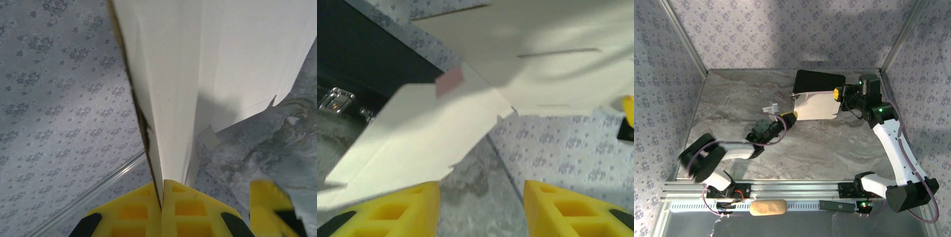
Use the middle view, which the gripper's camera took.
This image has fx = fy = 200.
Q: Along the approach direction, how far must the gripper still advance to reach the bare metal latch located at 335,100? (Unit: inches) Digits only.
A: 5.9
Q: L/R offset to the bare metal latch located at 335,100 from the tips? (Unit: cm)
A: left 17.7
